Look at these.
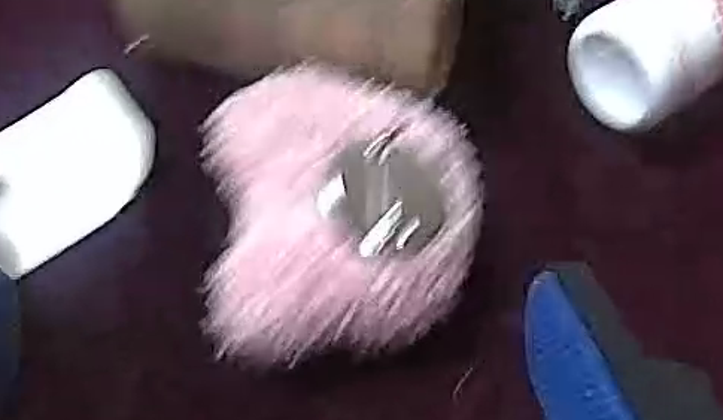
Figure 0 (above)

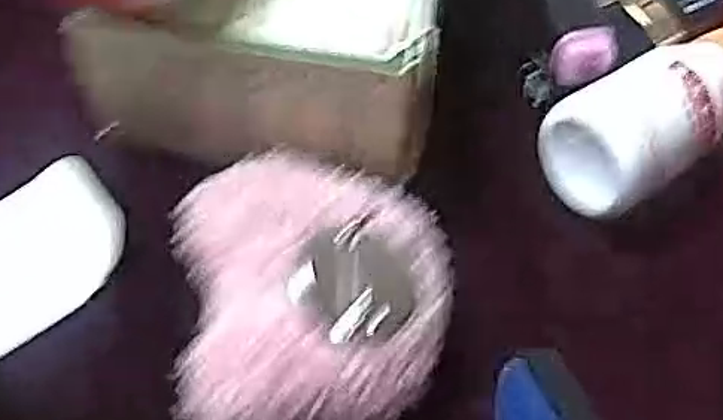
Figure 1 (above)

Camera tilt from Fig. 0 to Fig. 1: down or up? Up
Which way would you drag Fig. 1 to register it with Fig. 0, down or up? Up
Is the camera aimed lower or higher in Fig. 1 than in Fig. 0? Higher
